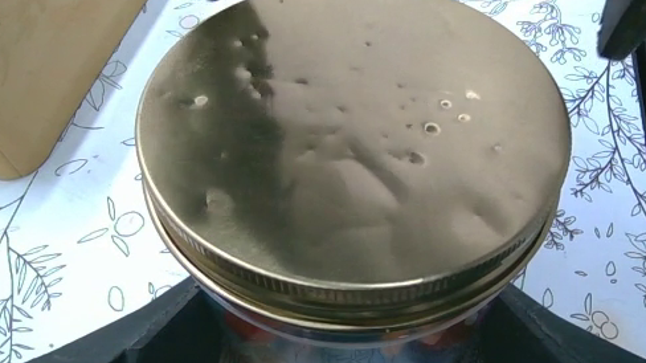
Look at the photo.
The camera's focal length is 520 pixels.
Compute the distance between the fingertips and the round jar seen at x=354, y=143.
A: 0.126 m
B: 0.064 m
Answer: B
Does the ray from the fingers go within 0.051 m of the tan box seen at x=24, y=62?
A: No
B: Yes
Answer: A
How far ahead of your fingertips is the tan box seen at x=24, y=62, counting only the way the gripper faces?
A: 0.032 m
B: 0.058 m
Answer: B
